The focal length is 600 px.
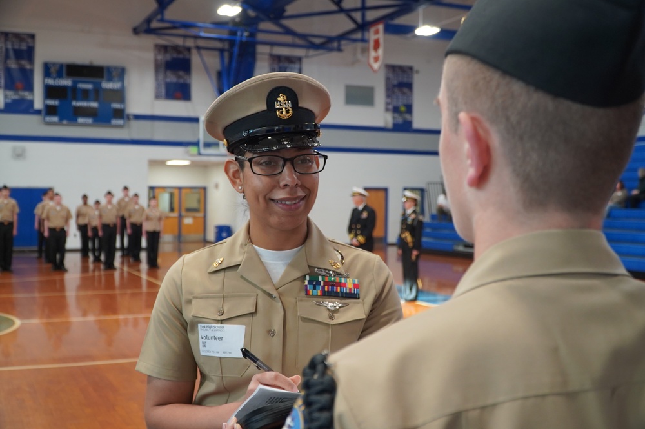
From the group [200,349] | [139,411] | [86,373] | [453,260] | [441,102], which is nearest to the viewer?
[441,102]

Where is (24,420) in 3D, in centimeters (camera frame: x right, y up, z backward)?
(-201, -139, -406)

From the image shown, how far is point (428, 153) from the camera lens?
66.3ft

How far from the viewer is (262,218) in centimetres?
181

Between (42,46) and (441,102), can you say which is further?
(42,46)

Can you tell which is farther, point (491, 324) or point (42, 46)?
point (42, 46)

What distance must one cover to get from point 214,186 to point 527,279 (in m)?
19.0

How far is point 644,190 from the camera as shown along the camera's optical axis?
13.7m

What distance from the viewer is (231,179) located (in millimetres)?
1948

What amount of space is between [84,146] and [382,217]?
9376 mm

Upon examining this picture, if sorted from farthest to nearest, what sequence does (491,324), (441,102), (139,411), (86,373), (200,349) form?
(86,373)
(139,411)
(200,349)
(441,102)
(491,324)

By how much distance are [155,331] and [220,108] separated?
68 centimetres

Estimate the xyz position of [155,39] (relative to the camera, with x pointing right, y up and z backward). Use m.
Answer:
(-4.68, 4.91, -16.86)

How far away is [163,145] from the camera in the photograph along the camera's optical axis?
17141 millimetres

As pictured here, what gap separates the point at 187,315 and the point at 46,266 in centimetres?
1275

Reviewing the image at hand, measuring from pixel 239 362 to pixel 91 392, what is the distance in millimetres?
3512

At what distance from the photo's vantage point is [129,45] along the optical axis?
16.6m

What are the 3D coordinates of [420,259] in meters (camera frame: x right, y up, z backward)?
(2.62, -1.19, -16.08)

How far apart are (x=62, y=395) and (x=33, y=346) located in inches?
66.6

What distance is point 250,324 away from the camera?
1688 mm

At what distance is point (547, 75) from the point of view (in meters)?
0.64

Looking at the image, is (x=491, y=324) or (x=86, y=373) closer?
(x=491, y=324)

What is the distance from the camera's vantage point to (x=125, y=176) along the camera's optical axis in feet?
55.1
